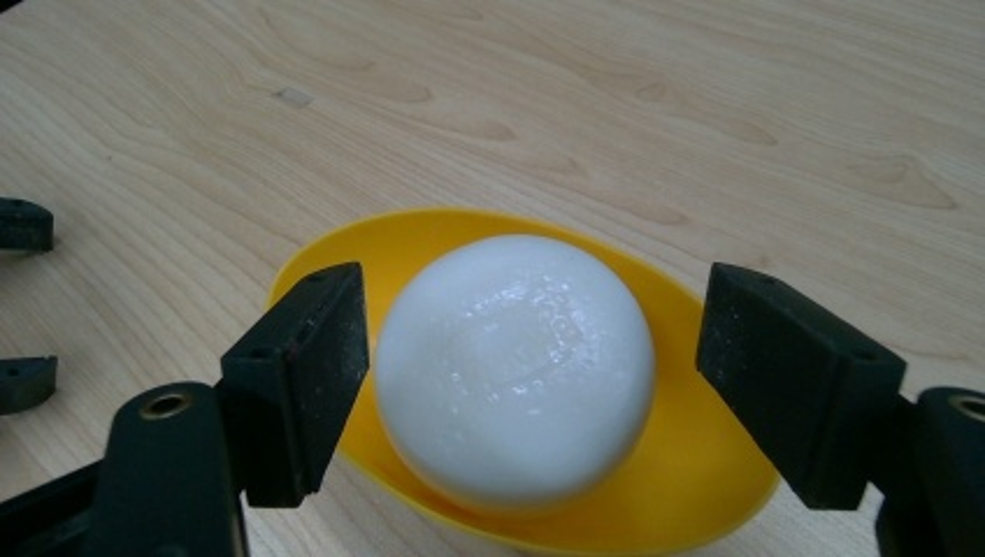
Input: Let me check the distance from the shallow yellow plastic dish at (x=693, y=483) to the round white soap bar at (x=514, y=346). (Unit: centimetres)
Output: 5.0
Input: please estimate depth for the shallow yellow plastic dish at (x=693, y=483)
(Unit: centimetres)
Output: 11.2
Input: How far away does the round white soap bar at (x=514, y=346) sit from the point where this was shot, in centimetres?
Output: 11.1
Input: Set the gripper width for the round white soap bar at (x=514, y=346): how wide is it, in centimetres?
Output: 6.2
